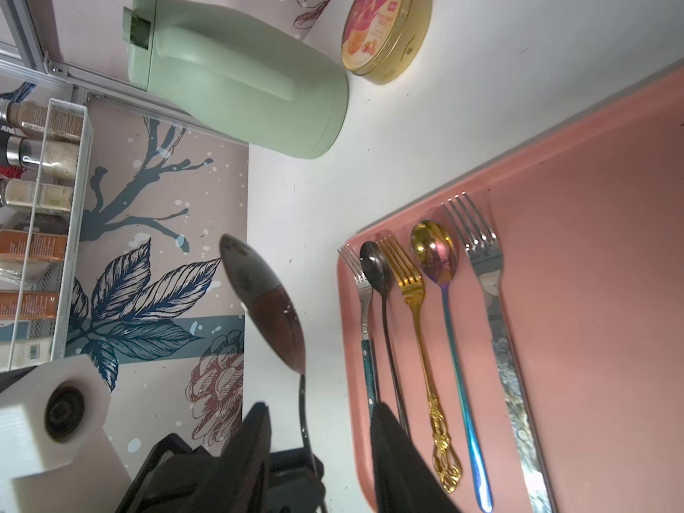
> Which one is closer up, the surface at (x=582, y=392) or the surface at (x=120, y=428)?
A) the surface at (x=120, y=428)
B) the surface at (x=582, y=392)
B)
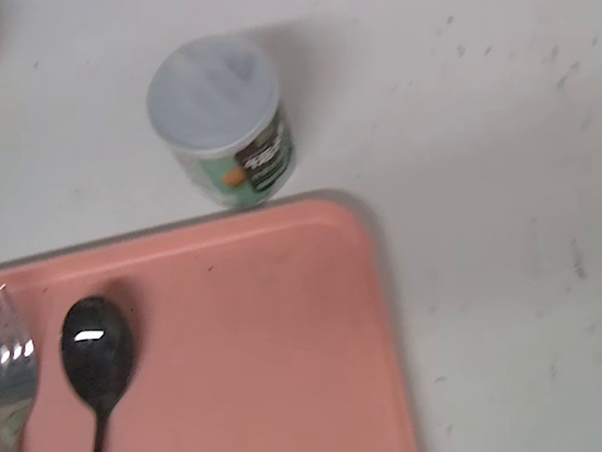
> Which one is closer up, the surface at (x=181, y=311) or the surface at (x=30, y=177)?
A) the surface at (x=30, y=177)
B) the surface at (x=181, y=311)
B)
